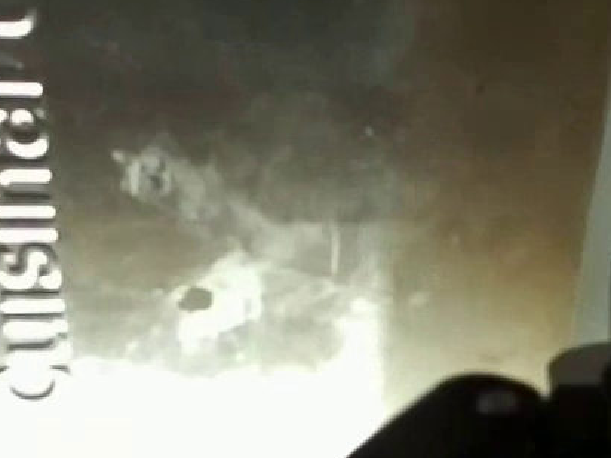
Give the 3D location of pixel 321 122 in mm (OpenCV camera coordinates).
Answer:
(3, -19, 201)

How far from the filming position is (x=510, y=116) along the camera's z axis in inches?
8.06

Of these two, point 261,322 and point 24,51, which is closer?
point 24,51

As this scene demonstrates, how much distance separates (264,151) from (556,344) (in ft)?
0.247

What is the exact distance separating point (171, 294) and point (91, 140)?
32 millimetres

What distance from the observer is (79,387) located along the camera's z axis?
21.9 centimetres

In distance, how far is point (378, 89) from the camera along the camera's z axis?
19.9 cm

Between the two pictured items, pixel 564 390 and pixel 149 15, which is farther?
pixel 149 15

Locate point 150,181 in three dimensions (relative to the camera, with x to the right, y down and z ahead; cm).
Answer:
(-2.6, -0.8, 20.2)

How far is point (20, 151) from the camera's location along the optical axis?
19.9cm

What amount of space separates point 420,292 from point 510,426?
104 millimetres

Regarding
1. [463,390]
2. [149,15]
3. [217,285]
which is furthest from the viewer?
[217,285]

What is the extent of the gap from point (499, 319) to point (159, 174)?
7.3 centimetres

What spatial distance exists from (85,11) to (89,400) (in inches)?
2.95

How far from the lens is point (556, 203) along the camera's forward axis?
214 mm

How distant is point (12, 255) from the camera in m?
0.207

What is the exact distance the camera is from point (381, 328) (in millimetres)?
219

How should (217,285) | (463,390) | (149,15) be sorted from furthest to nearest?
1. (217,285)
2. (149,15)
3. (463,390)

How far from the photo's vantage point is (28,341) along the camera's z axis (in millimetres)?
214

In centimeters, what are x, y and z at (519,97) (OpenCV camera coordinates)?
(4.0, -2.5, 20.3)

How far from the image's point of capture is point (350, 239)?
0.210 metres
